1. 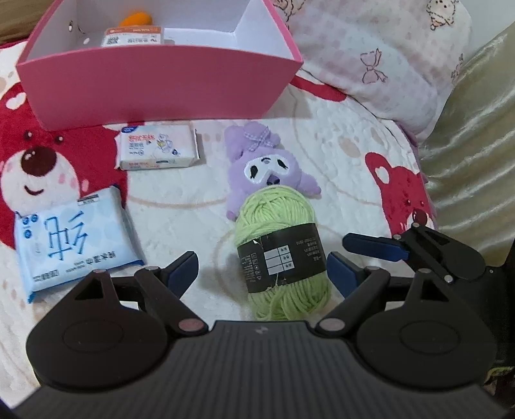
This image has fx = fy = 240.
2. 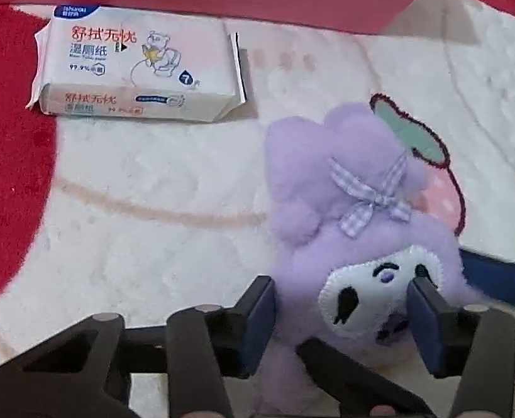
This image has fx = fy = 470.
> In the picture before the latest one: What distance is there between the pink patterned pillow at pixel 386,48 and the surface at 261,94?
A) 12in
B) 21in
A)
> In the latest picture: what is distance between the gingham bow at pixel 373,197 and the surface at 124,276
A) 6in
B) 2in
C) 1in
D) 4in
D)
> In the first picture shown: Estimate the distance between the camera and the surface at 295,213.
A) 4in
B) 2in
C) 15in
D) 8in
D)
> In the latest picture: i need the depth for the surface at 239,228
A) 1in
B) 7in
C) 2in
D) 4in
B)
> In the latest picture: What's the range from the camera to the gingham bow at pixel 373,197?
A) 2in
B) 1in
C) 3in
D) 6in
D)
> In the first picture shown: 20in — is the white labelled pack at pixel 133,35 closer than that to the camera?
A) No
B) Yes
B)
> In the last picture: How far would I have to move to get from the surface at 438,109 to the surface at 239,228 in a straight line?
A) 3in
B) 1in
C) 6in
C)
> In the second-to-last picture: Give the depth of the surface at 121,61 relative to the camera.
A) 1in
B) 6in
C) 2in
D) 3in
B)
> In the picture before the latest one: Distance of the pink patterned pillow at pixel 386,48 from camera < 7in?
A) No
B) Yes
A)
